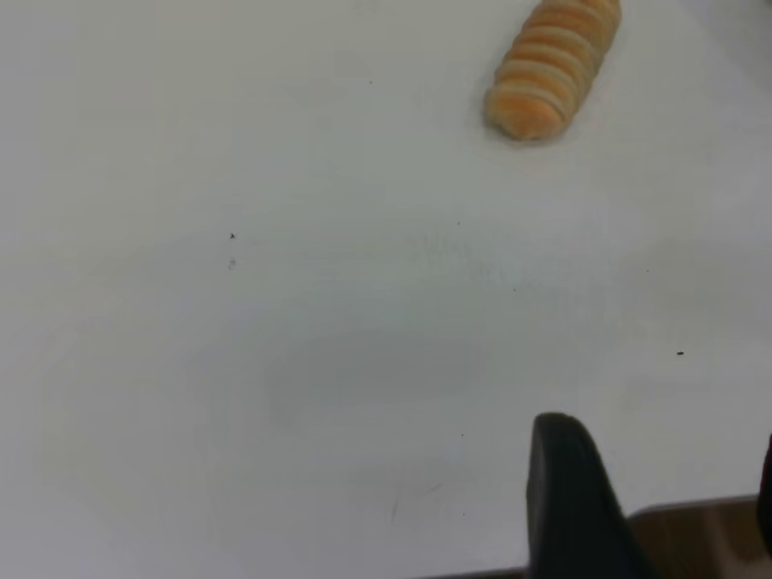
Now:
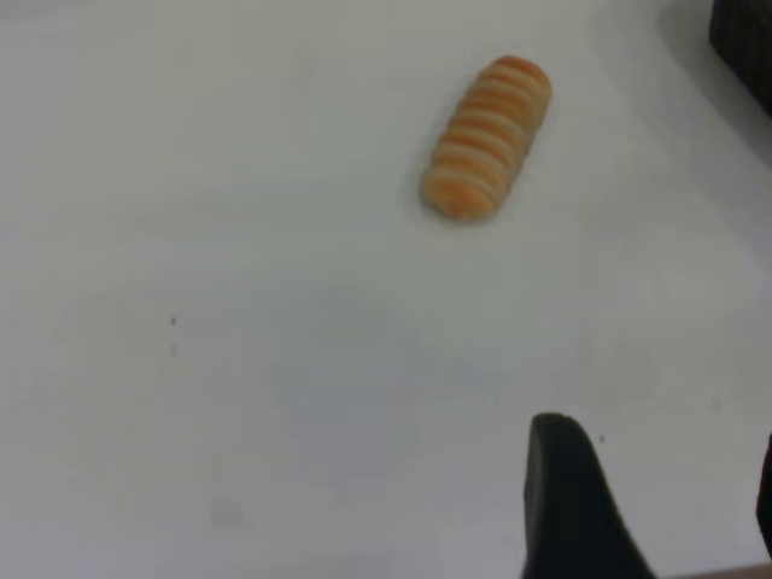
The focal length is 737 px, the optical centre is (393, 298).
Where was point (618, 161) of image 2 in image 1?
[694, 81]
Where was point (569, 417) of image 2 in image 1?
[646, 334]
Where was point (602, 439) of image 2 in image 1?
[682, 356]
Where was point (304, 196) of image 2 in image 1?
[365, 120]
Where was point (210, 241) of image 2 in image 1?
[271, 164]
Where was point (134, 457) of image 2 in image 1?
[195, 367]
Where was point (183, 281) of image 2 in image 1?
[244, 201]
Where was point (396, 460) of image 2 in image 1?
[461, 373]
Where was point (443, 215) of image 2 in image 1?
[508, 136]
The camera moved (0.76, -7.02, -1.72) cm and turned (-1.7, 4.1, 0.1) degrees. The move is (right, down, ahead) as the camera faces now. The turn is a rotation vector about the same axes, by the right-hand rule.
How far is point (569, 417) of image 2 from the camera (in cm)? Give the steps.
In image 1: (646, 334)
Lens distortion: small
Without the rotation = (646, 334) rotated by (1.7, -4.1, -0.1) degrees = (588, 311)
Disparity in y = 311 - 417 = -106 px
Pixels from centre = 311 - 298 = 13 px
Depth = (focal length * move down - pixels from centre * move ahead) / disparity = (737 * (-7.02) - 13 * (-1.72)) / (-106) = (-5173.74 - (-22.36)) / (-106) = -5151.38 / (-106) = 48.6 cm
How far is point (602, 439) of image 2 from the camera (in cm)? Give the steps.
In image 1: (682, 356)
Lens distortion: small
Without the rotation = (682, 356) rotated by (1.7, -4.1, -0.1) degrees = (622, 332)
Disparity in y = 332 - 439 = -107 px
Pixels from centre = 332 - 298 = 34 px
Depth = (focal length * move down - pixels from centre * move ahead) / disparity = (737 * (-7.02) - 34 * (-1.72)) / (-107) = (-5173.74 - (-58.48)) / (-107) = -5115.26 / (-107) = 47.8 cm
